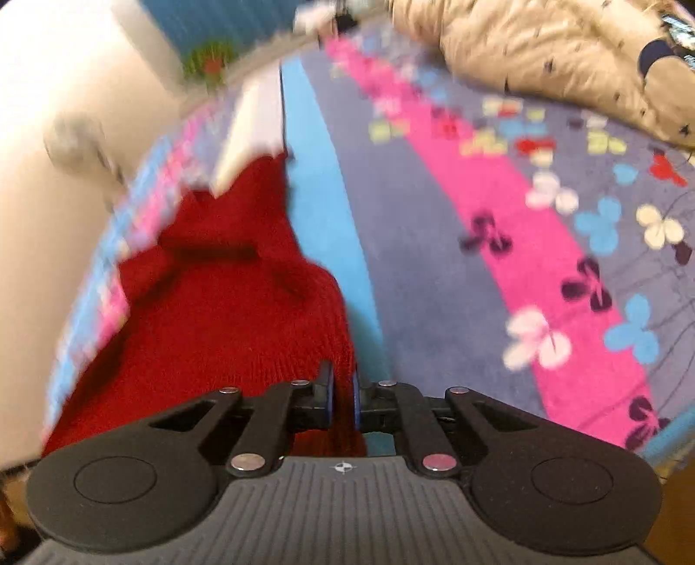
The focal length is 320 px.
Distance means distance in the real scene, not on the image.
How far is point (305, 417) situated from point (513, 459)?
0.06 metres

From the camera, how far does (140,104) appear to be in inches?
62.78

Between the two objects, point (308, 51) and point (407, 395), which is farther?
point (308, 51)

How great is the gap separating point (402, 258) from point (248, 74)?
197.9 centimetres

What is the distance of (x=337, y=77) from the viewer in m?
0.87

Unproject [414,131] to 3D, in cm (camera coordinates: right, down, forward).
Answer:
(12.5, -28.2, 51.6)

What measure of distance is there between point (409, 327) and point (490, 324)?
0.258 feet

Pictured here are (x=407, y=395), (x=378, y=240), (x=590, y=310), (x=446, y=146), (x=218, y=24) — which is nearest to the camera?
(x=407, y=395)

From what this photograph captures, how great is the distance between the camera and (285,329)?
0.33 m

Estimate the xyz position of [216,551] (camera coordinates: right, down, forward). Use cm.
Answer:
(-1.9, 3.8, 3.3)

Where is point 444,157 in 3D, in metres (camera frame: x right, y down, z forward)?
(0.149, -0.197, 0.437)

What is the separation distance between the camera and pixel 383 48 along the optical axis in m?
0.92

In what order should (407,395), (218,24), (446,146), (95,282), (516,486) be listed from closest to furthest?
(516,486) < (407,395) < (446,146) < (95,282) < (218,24)

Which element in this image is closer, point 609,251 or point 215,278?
point 609,251

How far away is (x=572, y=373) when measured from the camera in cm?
22.2

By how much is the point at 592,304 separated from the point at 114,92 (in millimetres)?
2513

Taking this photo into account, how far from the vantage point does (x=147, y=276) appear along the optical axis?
504 millimetres

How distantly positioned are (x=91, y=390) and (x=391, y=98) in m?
0.81

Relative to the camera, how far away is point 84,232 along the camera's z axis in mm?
1607

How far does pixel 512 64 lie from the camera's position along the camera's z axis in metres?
0.41

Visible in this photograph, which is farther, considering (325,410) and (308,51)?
(308,51)

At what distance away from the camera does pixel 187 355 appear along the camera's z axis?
37.8 centimetres

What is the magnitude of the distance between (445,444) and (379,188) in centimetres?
42.8
